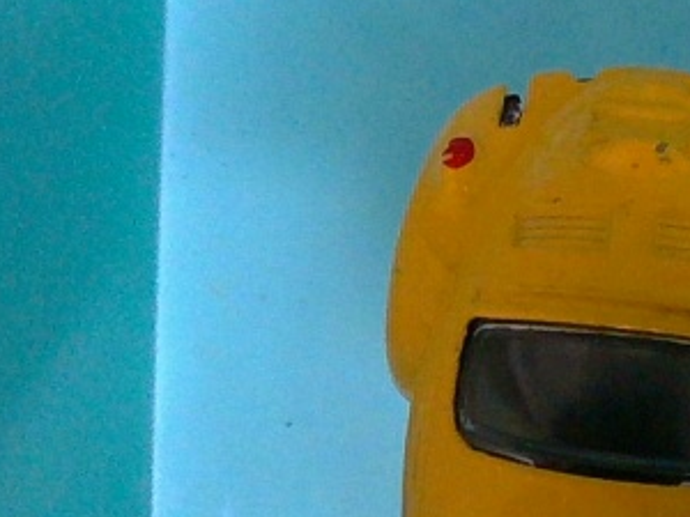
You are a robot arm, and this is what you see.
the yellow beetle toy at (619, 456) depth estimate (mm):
70
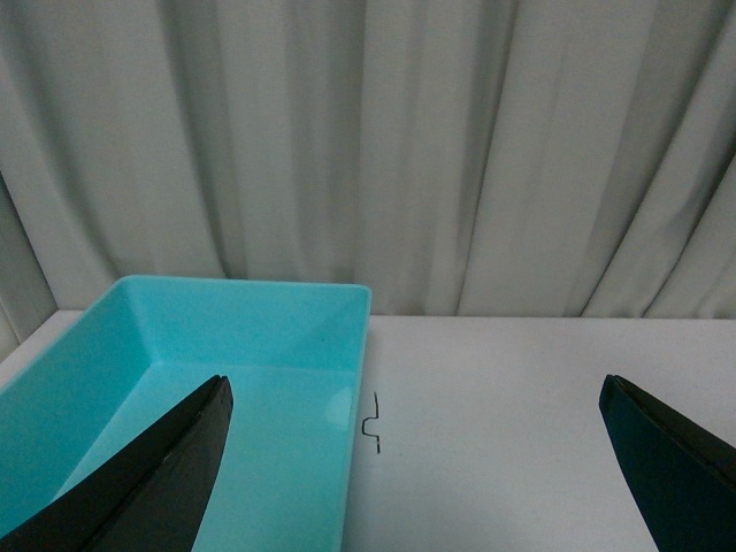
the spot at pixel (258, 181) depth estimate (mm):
464
